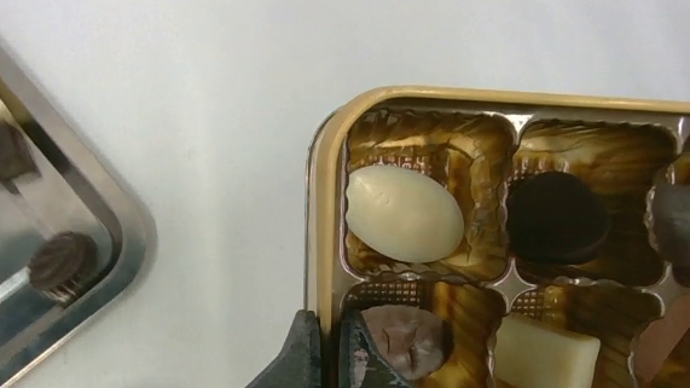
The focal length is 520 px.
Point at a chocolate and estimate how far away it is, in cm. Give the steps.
Position in the image: (557, 218)
Edges: (508, 215), (610, 220)
Span in the image = √((610 − 508)² + (220 − 215)²) = 102 px
Physical span ≈ 3.2 cm
Depth = focal length × physical span / span in the image = 520 × 3.2 / 102 = 16.3 cm
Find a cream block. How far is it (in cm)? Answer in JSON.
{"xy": [548, 357], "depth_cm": 16.5}
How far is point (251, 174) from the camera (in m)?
0.287
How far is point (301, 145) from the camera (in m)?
0.295
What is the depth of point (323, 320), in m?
0.126
